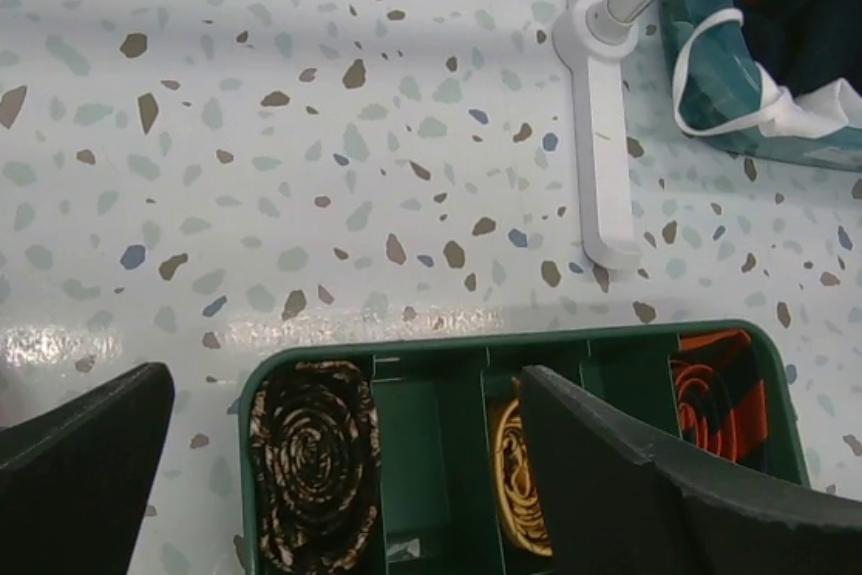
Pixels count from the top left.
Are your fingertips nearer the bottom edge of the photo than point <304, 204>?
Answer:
yes
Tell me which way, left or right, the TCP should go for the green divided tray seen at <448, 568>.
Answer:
right
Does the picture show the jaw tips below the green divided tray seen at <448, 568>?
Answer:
no
